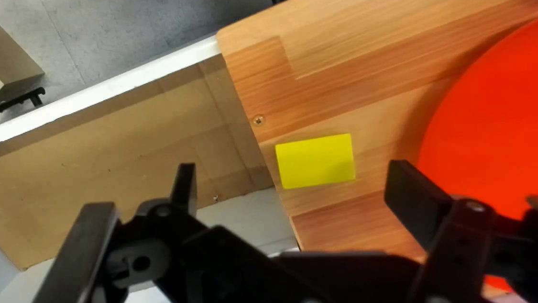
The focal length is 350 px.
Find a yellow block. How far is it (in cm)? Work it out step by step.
Position in the image: (315, 160)
Opposite edges: (278, 167), (353, 156)
Apparent size = sqrt((353 - 278)**2 + (167 - 156)**2) = 76 px
Real size ~ 4.8 cm
Distance = focal length * real size / apparent size = 350 * 4.8 / 76 = 22.1 cm
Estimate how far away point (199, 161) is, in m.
0.35
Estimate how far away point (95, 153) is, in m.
0.35
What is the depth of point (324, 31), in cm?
20.9
